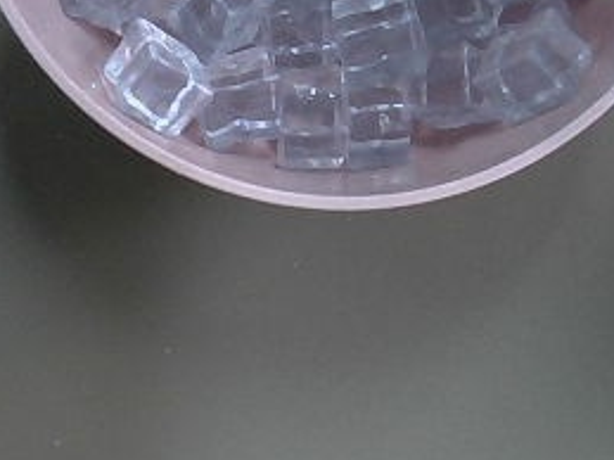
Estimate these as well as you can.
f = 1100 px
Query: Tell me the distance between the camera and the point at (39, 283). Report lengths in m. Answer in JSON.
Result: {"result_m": 0.371}
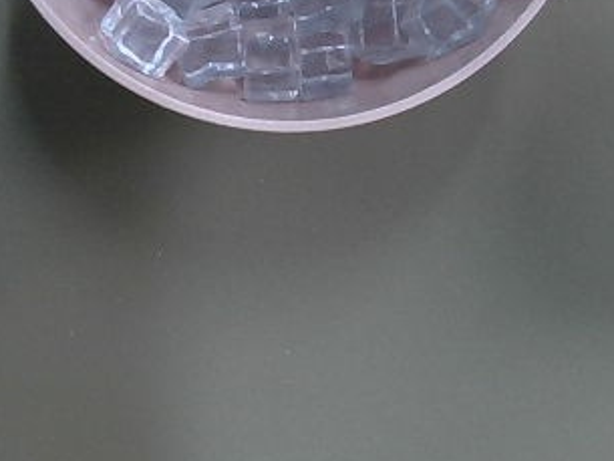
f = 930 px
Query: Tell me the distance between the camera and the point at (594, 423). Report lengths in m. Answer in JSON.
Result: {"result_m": 0.398}
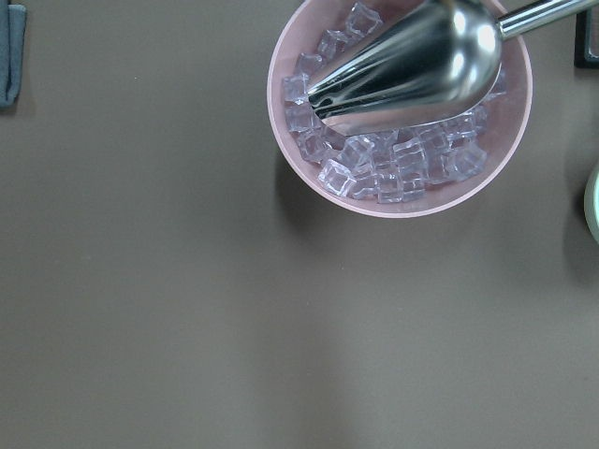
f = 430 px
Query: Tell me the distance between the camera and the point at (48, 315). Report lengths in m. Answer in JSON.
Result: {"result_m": 0.452}
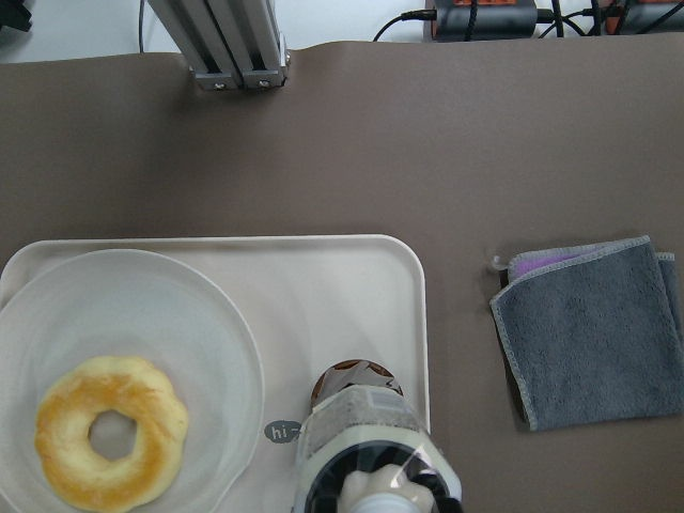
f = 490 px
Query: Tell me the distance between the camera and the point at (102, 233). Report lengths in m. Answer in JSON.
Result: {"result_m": 0.372}
